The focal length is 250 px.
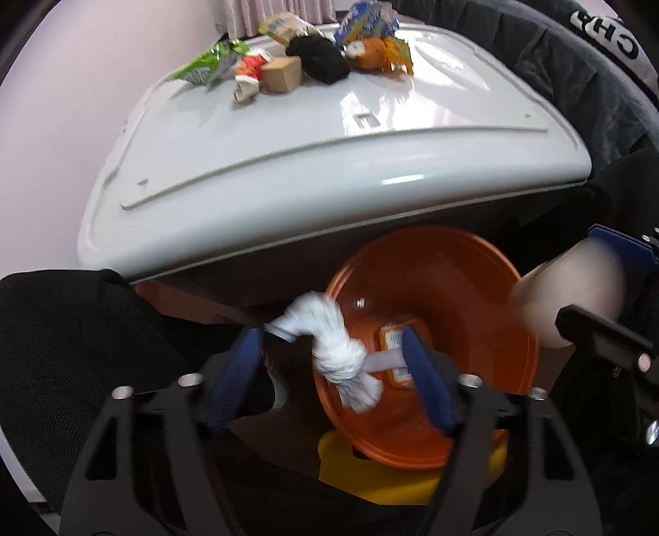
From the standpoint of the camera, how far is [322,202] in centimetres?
16.1

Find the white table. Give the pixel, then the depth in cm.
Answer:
[288,136], 19.4 cm

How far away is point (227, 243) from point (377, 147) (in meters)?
0.134

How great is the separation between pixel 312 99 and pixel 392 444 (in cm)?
34.6

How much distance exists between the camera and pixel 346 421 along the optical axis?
0.622 feet

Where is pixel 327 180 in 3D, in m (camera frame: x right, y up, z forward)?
(-0.002, 0.060, 0.165)

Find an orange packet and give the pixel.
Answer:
[398,342]

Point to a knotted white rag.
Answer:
[330, 342]

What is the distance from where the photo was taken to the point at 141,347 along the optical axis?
0.391 feet

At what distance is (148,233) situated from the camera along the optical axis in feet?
0.535

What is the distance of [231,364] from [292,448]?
458mm

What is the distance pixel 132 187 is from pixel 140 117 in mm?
180

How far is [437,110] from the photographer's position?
7.89 inches

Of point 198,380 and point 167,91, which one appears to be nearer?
point 198,380

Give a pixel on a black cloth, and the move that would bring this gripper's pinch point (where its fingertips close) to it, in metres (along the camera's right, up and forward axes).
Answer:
(317, 58), offset (-0.015, 0.264, 0.076)

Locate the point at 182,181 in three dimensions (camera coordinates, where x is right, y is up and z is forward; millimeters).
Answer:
(-130, 76, 185)

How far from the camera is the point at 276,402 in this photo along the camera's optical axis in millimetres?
358

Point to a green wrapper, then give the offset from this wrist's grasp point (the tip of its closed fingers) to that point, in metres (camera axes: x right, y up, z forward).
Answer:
(206, 66), offset (-0.176, 0.319, 0.108)

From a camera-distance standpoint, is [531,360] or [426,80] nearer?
[531,360]

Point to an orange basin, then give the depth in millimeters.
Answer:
(445, 268), 279 millimeters

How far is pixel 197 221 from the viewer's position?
16.0 cm

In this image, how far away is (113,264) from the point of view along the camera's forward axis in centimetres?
15.7

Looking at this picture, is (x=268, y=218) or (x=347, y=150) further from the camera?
(x=347, y=150)
